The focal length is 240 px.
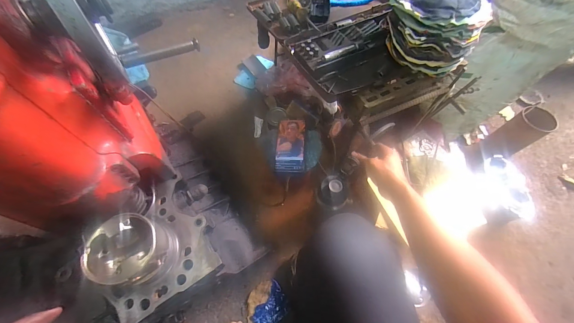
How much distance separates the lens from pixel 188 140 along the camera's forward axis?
0.735m

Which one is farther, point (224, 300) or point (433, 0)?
point (224, 300)

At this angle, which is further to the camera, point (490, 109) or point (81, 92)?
point (490, 109)

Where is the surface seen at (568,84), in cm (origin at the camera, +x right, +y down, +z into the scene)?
(118.8, -32.3, 102.3)

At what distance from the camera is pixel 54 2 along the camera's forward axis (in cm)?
19.1

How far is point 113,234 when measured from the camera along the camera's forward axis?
1.109ft

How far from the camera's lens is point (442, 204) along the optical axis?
2.733 feet

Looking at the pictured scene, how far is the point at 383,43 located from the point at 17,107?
1.972ft

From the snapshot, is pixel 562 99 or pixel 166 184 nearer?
pixel 166 184

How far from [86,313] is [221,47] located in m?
1.040

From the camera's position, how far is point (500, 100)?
31.34 inches

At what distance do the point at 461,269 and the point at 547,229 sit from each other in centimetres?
71.3

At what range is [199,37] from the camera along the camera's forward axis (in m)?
1.126

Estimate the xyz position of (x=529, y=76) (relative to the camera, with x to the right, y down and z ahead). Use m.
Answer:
(0.723, -0.253, 0.722)

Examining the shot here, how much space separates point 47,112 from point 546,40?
1023 millimetres

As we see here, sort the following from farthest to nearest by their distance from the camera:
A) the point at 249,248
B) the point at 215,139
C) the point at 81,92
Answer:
the point at 215,139
the point at 249,248
the point at 81,92

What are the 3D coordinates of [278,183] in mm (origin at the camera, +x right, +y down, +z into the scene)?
(-27, 74, 815)

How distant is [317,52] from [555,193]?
0.945 m

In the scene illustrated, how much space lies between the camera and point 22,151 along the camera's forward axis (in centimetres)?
22.4

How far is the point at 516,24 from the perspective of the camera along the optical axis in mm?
595

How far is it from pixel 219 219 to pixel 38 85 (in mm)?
442

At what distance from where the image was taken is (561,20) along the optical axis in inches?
22.43

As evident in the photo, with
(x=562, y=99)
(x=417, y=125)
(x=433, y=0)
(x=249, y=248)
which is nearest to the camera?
(x=433, y=0)
